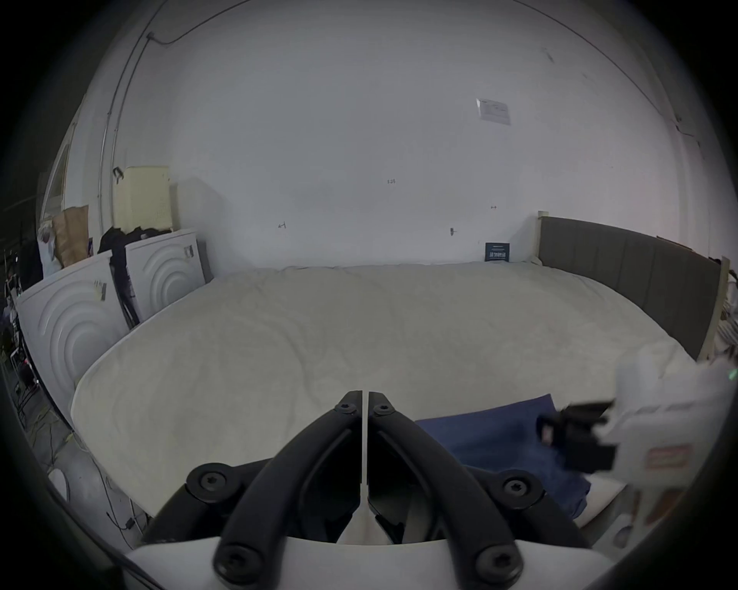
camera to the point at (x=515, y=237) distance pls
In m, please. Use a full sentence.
From the viewpoint of this photo, the point at (x=515, y=237) is 1.147 meters away.
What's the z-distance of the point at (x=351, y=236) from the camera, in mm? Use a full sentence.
The point at (x=351, y=236) lies at roughly 1195 millimeters from the camera.
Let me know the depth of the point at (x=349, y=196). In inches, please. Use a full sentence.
The point at (x=349, y=196) has a depth from the camera of 44.0 inches.
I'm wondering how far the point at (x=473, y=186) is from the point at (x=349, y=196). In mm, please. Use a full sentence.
In the real scene, the point at (x=349, y=196) and the point at (x=473, y=186) are separated by 715 millimeters, point to point.
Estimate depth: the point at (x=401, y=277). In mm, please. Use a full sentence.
Relative to the camera, the point at (x=401, y=277) sits at a depth of 904 millimeters.
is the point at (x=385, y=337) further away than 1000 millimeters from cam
No
